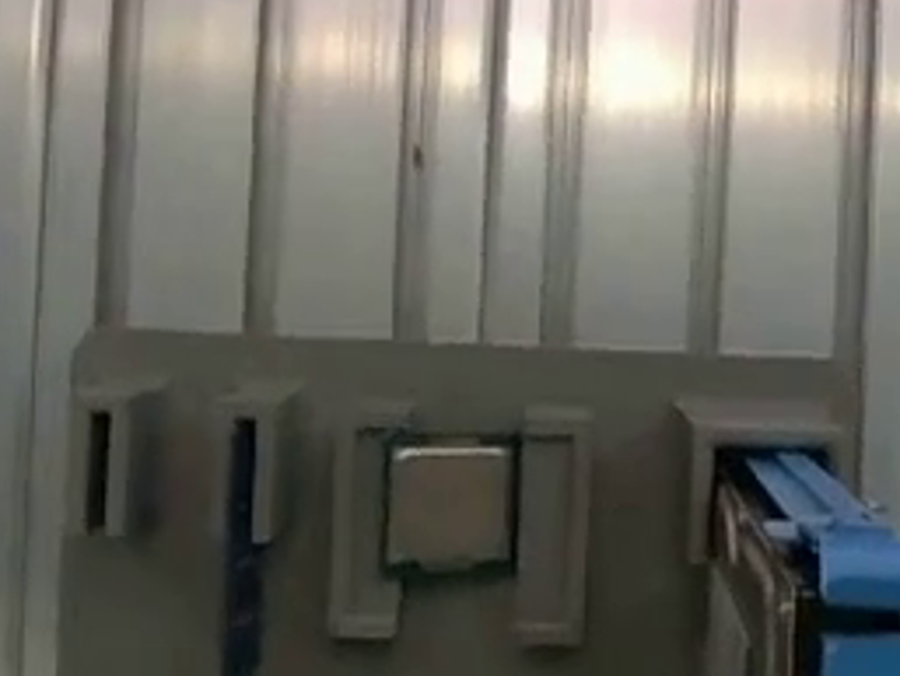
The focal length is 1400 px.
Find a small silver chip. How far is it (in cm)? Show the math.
Position in the image: (453, 481)
Edge pixels: (448, 443), (448, 572)
Span in pixels = 572 - 443 = 129 px
True span: about 3.3 cm
Depth = focal length * true span / span in pixels = 1400 * 3.3 / 129 = 35.8 cm
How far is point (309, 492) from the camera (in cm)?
36.1
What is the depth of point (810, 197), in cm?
38.2
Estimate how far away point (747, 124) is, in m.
0.38
